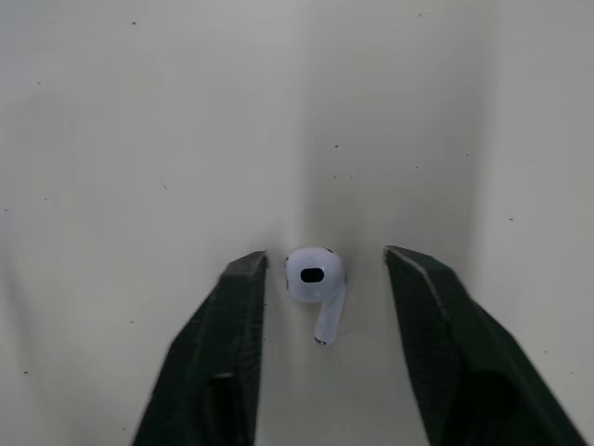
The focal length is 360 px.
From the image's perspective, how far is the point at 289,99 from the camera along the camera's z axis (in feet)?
0.314

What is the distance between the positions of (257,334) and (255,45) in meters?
0.071

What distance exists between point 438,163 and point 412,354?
5.2 centimetres

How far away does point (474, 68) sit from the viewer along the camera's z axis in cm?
9.3

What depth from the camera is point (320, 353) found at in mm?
109

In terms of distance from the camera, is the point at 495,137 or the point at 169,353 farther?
the point at 495,137

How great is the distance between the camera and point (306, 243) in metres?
0.104

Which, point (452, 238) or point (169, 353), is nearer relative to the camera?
point (169, 353)

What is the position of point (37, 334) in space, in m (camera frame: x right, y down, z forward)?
(-0.083, 0.035, 0.113)

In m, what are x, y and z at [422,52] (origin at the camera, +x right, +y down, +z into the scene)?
(0.032, -0.044, 0.093)

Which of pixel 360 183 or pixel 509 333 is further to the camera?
pixel 360 183

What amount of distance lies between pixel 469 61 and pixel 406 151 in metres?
0.027

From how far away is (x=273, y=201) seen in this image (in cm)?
10.2

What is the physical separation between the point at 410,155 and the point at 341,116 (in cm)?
2.2

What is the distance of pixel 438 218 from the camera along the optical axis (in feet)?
0.339

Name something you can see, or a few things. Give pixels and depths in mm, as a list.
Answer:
- earbud (316, 279): 100 mm

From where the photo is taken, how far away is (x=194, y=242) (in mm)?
105

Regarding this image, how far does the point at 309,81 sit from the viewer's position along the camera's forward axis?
3.71 inches
